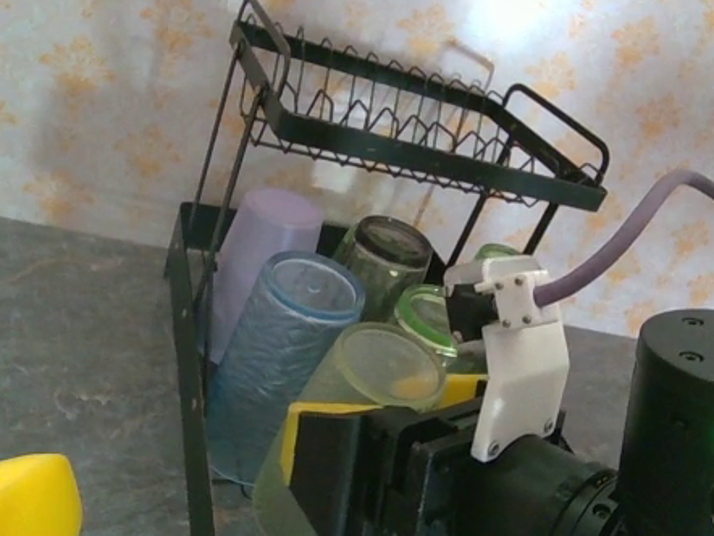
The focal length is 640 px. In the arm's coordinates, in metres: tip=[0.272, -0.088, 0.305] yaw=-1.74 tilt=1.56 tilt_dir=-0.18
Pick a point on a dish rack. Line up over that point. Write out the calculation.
Dish rack: pixel (189, 343)
Spot straight below the gripper: below the picture
Error right in the picture ≈ -0.070 m
Error up in the picture ≈ 0.311 m
Picture right, in the arm's axes = (cos(yaw), sin(yaw)) = (cos(-1.74), sin(-1.74)) = (-0.168, -0.986)
Picture up, in the arm's axes = (-sin(yaw), cos(yaw)) = (0.986, -0.168)
Move = error right * picture right + error up * picture up = -0.070 * (-0.168, -0.986) + 0.311 * (0.986, -0.168) = (0.318, 0.017) m
Goal = tip + move = (0.272, -0.088) + (0.318, 0.017) = (0.590, -0.071) m
Length of the move = sqrt(0.318^2 + 0.017^2) = 0.318 m
Lined up to begin with (within 0.02 m)? 0.318 >= 0.02, so no
